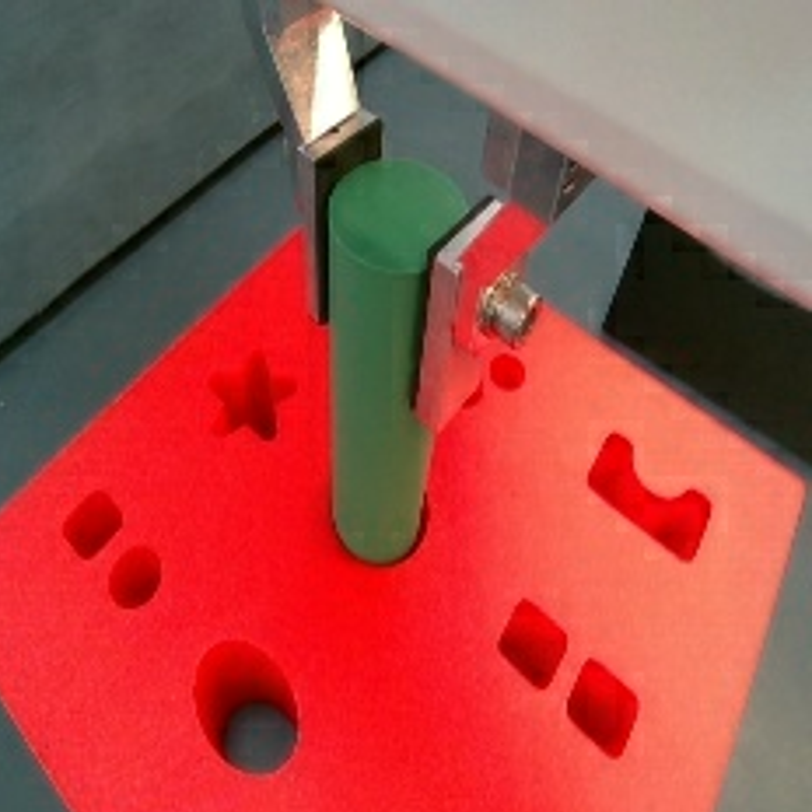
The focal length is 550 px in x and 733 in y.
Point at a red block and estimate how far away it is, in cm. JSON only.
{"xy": [547, 694], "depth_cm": 17.0}
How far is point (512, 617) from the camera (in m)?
0.193
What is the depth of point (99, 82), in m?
0.321
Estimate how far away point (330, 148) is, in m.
0.126
